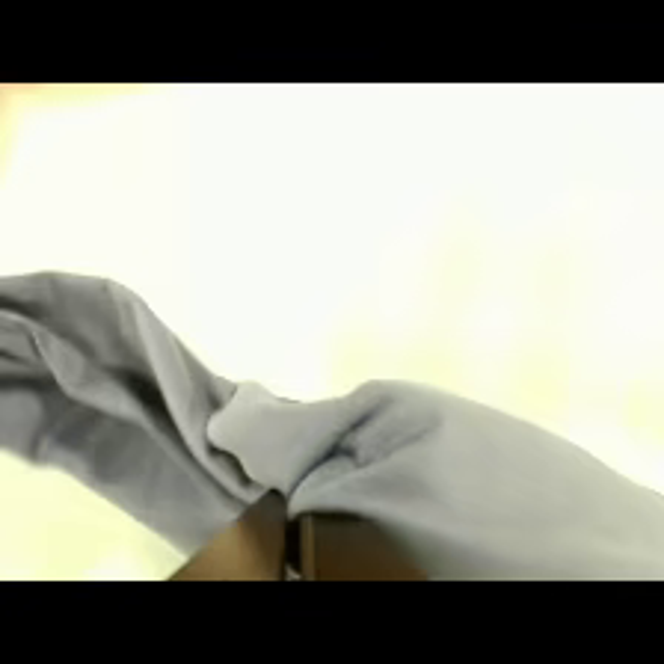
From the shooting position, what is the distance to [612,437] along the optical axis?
430 millimetres

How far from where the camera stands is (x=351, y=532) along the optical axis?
0.156m

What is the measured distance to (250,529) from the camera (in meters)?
0.158

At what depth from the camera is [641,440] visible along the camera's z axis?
1.383 feet

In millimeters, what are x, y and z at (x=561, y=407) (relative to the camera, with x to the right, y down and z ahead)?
(179, 25, 445)

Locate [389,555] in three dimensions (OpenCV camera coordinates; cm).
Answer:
(2.1, 3.9, 14.3)

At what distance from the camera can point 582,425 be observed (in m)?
0.438

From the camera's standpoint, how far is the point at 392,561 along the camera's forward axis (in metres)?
0.139

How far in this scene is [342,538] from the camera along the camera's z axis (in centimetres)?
15.2

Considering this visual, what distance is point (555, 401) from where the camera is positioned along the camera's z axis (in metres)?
0.447

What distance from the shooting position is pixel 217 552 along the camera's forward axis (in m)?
0.144

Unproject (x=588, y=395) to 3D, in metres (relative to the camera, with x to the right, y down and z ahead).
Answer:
(0.193, 0.017, 0.438)
